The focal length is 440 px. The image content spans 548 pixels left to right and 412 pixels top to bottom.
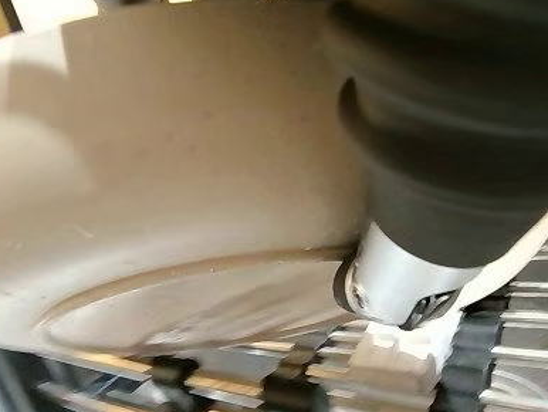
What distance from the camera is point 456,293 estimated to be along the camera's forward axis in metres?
0.099

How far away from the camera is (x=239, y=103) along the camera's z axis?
0.081 m

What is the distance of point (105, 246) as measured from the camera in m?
0.088

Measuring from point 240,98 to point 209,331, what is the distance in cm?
8.3

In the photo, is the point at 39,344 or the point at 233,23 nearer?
the point at 233,23

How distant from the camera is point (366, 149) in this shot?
0.066 metres

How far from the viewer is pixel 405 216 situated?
73mm

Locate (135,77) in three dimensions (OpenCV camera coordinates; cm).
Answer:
(-2.5, -2.3, 8.1)

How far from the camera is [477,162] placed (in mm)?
58

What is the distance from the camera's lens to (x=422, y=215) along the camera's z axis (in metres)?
0.069

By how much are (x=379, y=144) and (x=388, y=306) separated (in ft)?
0.172

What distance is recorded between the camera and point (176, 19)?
0.267 feet

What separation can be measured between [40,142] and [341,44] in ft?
0.196

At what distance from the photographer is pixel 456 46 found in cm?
5.1

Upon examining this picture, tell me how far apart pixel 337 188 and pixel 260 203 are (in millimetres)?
16

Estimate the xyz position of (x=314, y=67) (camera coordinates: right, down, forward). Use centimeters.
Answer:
(0.7, -2.5, 8.1)

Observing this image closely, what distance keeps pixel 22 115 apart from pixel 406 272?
80 mm

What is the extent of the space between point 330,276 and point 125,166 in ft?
0.185

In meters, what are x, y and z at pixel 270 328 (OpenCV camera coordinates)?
(-0.001, 0.040, 0.143)

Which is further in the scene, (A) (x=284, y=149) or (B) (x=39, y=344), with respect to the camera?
(B) (x=39, y=344)
